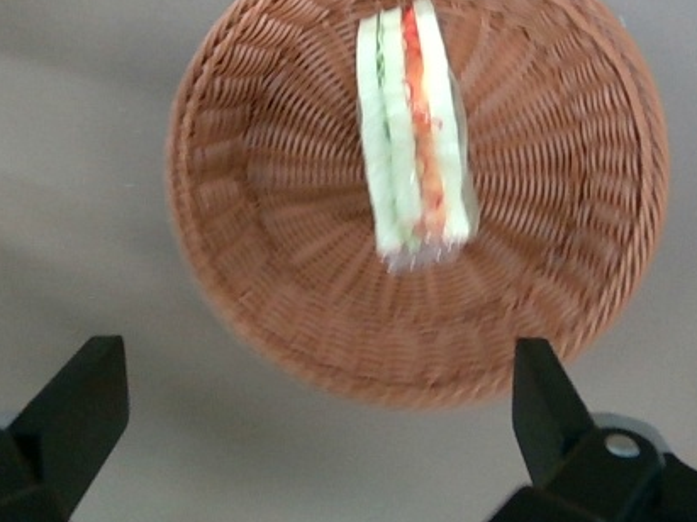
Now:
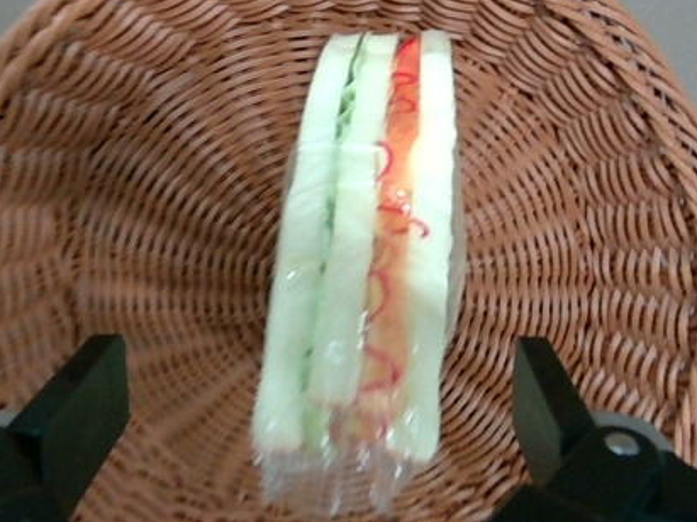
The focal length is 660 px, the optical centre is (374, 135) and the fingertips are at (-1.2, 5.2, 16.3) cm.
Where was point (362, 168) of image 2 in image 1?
[398, 99]
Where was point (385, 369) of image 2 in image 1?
[434, 198]
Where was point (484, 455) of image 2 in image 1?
[542, 248]
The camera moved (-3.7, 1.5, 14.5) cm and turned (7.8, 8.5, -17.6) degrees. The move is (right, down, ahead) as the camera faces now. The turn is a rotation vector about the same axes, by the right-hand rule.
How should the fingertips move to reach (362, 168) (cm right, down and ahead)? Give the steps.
Match in image 1: (398, 99)
Lens distortion: small
Without the rotation = (398, 99) rotated by (-7.8, -8.5, 17.6) degrees = (297, 182)
Shift in x = 297 − 362 = -65 px
Pixels from centre = 297 − 374 = -77 px
Depth = (focal length × move right − pixels from centre × move ahead) ÷ shift = (660 × (-3.7) − (-77) × 14.5) ÷ (-65) = (-2442 − (-1116.5)) ÷ (-65) = -1325.5 ÷ (-65) = 20.4 cm
Right of the camera = (x − centre x) × depth ÷ focal length = (362 − 374) × 20.4 ÷ 660 = -0.4 cm
Down from the camera = (y − centre y) × depth ÷ focal length = (168 − 135) × 20.4 ÷ 660 = 1.0 cm
From the fingertips = (right, down, depth) − fingertips = (-0.4, 1.0, 20.4) − (-1.2, 5.2, 16.3) = (0.8, -4.2, 4.1) cm
Between the fingers? no
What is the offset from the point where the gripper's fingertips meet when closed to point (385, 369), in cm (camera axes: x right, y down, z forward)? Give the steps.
Match in image 1: (434, 198)
Lens distortion: small
Without the rotation = (434, 198) rotated by (-7.8, -8.5, 17.6) degrees = (301, 290)
Shift in x = 301 − 385 = -84 px
Pixels from centre = 301 − 374 = -73 px
Depth = (focal length × move right − pixels from centre × move ahead) ÷ shift = (660 × (-3.7) − (-73) × 14.5) ÷ (-84) = (-2442 − (-1058.5)) ÷ (-84) = -1383.5 ÷ (-84) = 16.5 cm
Right of the camera = (x − centre x) × depth ÷ focal length = (385 − 374) × 16.5 ÷ 660 = 0.3 cm
Down from the camera = (y − centre y) × depth ÷ focal length = (369 − 135) × 16.5 ÷ 660 = 5.8 cm
From the fingertips = (right, down, depth) − fingertips = (0.3, 5.8, 16.5) − (-1.2, 5.2, 16.3) = (1.5, 0.6, 0.2) cm
Between the fingers? yes
